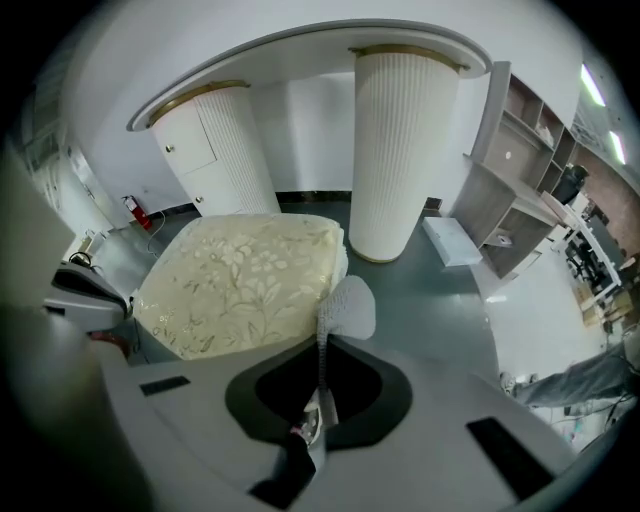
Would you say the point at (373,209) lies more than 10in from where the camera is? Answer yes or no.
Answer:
yes
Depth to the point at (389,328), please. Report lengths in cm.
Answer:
roughly 50.2cm
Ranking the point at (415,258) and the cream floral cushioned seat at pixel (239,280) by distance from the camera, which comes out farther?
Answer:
the point at (415,258)
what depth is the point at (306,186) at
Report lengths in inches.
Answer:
roughly 36.7in
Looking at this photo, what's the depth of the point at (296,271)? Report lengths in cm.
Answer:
roughly 16.6cm
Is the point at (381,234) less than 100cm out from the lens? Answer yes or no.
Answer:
yes
